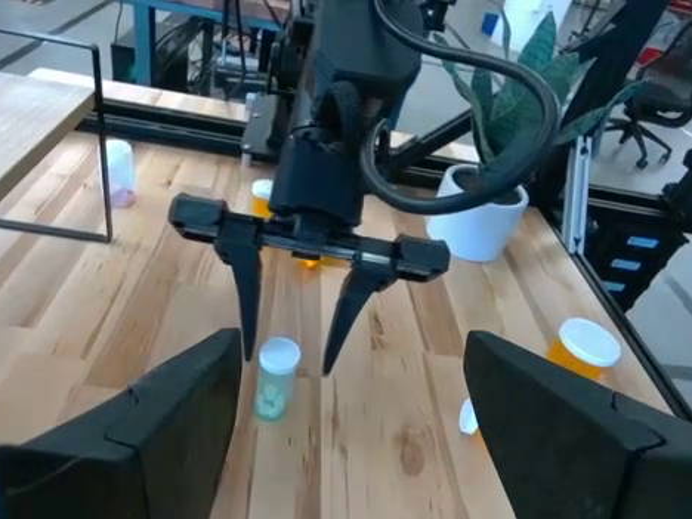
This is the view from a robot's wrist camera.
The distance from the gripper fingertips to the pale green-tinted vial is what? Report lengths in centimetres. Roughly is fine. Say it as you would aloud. twenty-one centimetres
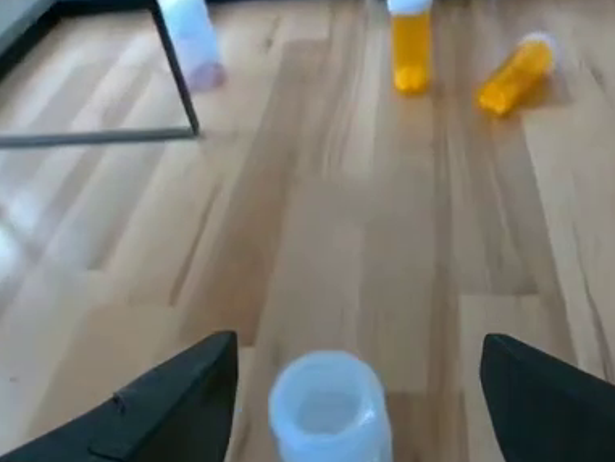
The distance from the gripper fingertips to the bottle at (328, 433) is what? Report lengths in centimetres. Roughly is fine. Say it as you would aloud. five centimetres
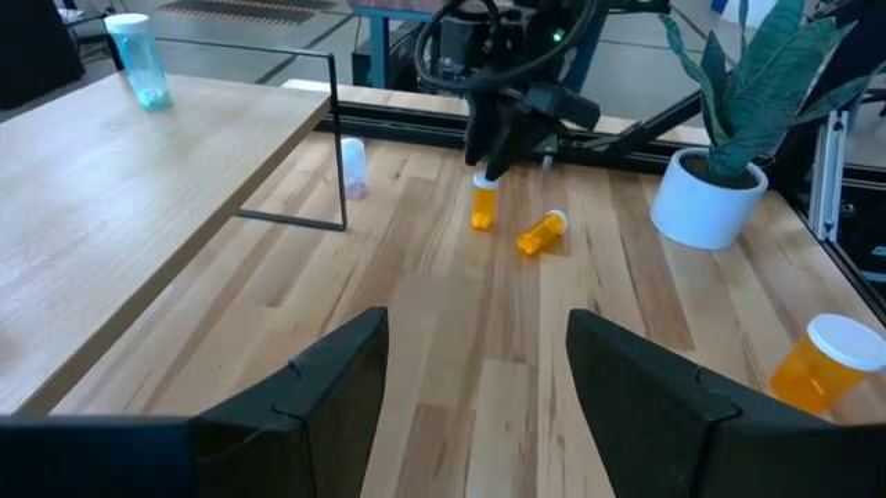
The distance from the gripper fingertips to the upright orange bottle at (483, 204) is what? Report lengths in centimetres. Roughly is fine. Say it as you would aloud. thirty-eight centimetres
